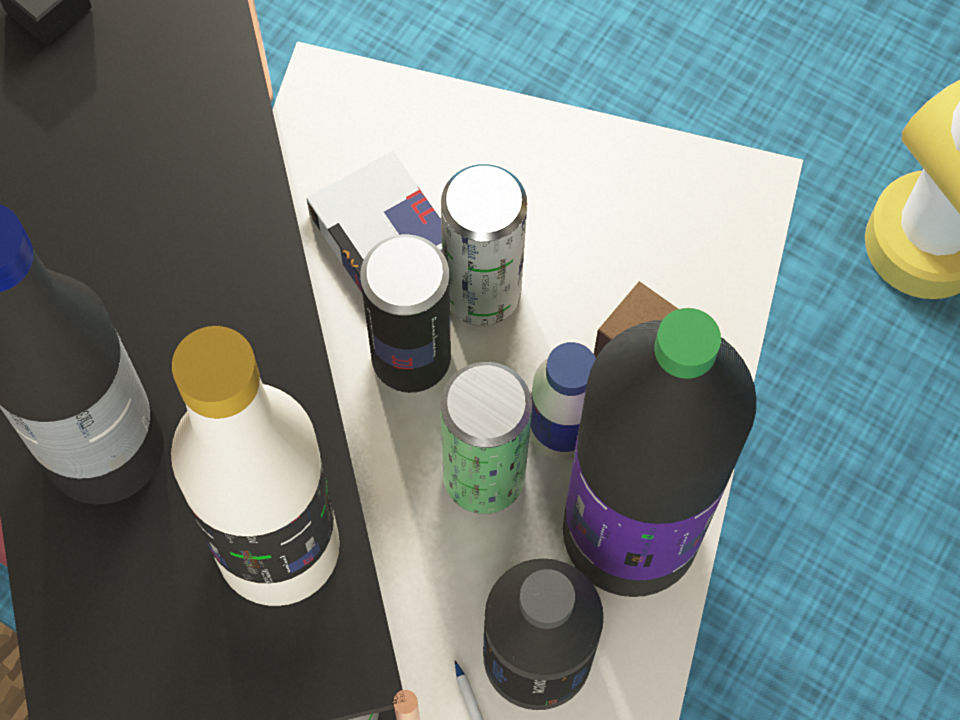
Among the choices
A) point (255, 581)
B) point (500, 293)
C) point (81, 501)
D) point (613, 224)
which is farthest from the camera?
point (613, 224)

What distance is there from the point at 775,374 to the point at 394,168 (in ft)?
0.958

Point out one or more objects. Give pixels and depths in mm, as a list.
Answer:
- bottle [560,399]: 1036 mm

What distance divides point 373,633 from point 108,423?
16.3 cm

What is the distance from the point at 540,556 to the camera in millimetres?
1090

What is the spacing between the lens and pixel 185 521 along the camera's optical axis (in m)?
0.840

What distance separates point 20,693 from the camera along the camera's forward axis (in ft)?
6.053

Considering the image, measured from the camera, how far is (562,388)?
40.25 inches

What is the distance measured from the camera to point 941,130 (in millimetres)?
1036

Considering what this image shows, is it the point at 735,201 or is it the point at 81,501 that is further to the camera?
the point at 735,201

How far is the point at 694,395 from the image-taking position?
83.2cm

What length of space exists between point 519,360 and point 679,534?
0.725ft

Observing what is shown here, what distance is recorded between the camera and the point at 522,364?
114.1 centimetres

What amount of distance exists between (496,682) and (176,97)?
39.4 cm

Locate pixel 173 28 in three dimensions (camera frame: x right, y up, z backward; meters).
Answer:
(-0.170, 0.184, -0.950)

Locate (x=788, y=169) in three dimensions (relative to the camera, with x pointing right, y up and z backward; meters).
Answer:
(0.216, 0.133, -1.199)

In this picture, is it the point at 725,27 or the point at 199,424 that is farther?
the point at 725,27

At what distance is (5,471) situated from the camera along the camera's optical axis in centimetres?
84.9
